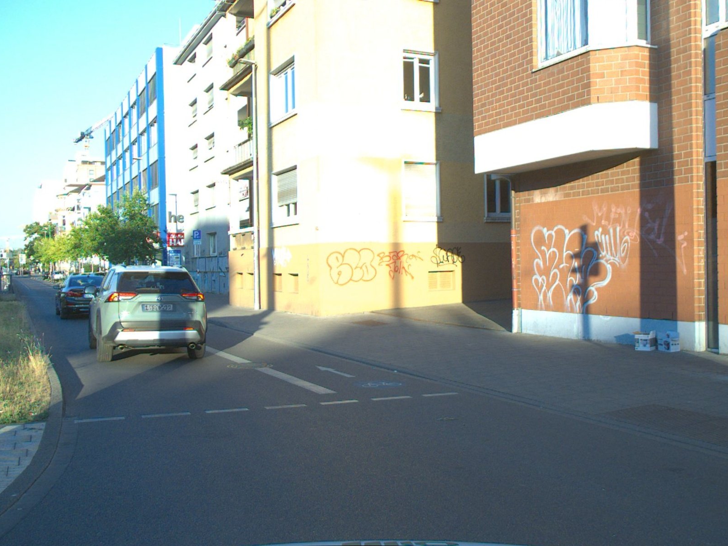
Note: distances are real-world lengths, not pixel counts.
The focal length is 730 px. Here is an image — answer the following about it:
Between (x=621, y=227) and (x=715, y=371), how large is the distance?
4.10 m

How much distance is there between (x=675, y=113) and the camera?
12.2m

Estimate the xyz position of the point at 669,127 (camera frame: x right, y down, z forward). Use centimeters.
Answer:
(512, -233, 1232)

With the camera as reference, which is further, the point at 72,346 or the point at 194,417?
the point at 72,346

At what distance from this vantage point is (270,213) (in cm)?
2632

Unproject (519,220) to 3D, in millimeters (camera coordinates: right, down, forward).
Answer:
(3369, -1080, 15887)

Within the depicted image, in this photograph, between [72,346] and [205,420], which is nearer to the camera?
[205,420]

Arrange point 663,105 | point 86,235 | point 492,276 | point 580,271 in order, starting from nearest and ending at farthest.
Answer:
point 663,105 < point 580,271 < point 492,276 < point 86,235

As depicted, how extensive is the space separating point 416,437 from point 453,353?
244 inches

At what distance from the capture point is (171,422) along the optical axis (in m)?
7.51

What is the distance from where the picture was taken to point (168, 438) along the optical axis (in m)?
6.77

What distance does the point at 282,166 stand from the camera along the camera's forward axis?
81.9 feet

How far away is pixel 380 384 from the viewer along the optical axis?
9.93 meters

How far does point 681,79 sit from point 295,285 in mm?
15005

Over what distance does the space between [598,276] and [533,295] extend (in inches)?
75.3

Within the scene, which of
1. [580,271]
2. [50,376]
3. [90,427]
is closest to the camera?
[90,427]

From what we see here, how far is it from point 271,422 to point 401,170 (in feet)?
53.8

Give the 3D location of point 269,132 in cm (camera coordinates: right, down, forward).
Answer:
(-336, -476, 2609)

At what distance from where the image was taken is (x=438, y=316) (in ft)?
64.5

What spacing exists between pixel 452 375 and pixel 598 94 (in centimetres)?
537

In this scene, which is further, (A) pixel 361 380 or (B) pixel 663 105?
(B) pixel 663 105

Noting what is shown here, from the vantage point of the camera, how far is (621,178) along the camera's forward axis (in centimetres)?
1325

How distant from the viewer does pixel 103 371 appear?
1117cm
